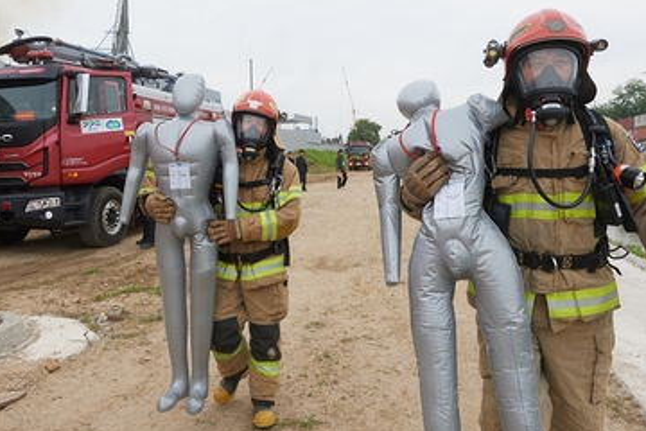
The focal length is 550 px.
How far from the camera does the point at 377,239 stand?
9.58m

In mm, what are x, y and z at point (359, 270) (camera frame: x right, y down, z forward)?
(485, 714, 7554)

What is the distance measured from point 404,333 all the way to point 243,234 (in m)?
2.47

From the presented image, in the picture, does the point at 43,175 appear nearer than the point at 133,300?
No

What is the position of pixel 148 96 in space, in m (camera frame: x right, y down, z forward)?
(-3.31, -2.27, 10.14)

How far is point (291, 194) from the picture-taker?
3328 millimetres

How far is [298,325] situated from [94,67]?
6.29 m

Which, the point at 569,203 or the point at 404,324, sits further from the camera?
the point at 404,324

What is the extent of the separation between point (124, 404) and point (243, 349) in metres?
0.89

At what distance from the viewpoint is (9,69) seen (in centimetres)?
777

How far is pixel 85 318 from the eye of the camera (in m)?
5.29

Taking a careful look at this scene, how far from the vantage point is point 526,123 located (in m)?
2.19

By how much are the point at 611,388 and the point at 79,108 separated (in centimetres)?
713

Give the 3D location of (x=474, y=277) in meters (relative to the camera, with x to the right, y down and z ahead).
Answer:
(0.55, 0.22, 2.08)

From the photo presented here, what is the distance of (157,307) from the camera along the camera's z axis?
5631 millimetres

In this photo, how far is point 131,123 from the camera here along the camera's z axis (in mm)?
8832

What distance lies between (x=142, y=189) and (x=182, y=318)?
85cm

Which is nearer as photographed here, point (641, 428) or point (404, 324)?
point (641, 428)

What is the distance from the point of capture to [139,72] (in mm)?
10579

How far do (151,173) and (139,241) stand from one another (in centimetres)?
600

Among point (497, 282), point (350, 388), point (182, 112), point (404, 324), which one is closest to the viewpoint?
point (497, 282)

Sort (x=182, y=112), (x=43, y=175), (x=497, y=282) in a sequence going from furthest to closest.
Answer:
(x=43, y=175)
(x=182, y=112)
(x=497, y=282)

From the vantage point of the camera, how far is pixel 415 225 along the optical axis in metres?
11.7
